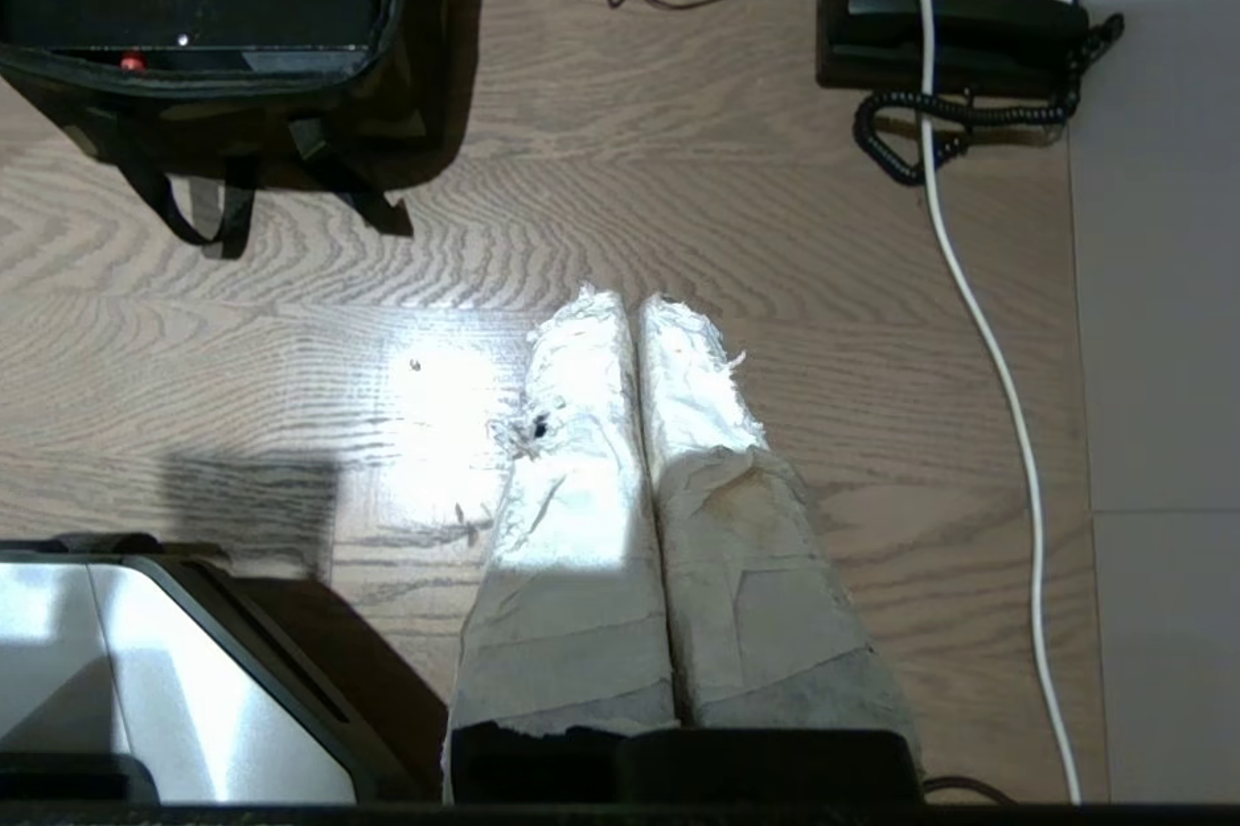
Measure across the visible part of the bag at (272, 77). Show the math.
Real size ≈ 31.7 cm
Endpoints: (3, 77), (448, 77)
Size in the image = 448 − 3 = 445 px
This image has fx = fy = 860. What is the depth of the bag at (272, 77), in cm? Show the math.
Depth = focal length × real size / size in the image = 860 × 31.7 / 445 = 61.3 cm
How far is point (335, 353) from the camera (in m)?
0.709
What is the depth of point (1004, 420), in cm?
69.4
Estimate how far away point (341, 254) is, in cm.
72.4
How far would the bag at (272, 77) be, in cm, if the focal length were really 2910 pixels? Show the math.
Depth = focal length × real size / size in the image = 2910 × 31.7 / 445 = 207.3 cm
